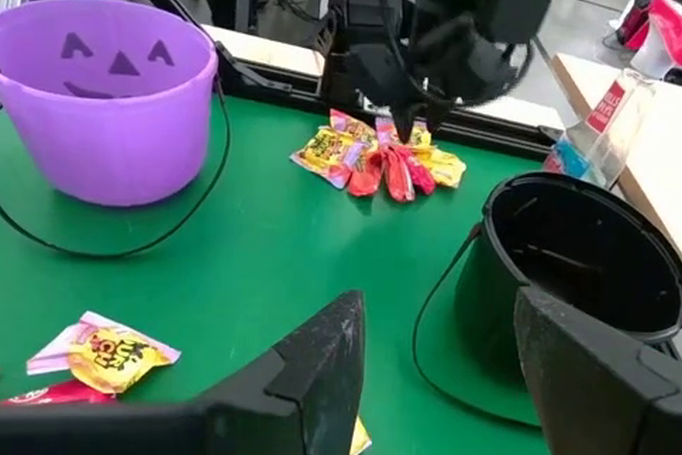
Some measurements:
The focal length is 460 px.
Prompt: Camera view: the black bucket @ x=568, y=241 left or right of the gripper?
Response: Right.

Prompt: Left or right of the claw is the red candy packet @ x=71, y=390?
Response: Left.

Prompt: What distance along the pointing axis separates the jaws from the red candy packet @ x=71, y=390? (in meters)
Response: 0.152 meters.

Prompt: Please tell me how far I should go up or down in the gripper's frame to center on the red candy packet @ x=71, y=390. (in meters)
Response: Down: 0.146 meters.

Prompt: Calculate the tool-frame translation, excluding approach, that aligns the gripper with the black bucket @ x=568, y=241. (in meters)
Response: Right: 0.165 meters and down: 0.109 meters.

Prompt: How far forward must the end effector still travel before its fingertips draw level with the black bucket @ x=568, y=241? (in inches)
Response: 13.2 inches.

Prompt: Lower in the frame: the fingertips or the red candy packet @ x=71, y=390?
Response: The red candy packet @ x=71, y=390.

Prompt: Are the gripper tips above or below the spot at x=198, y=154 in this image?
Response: Below.

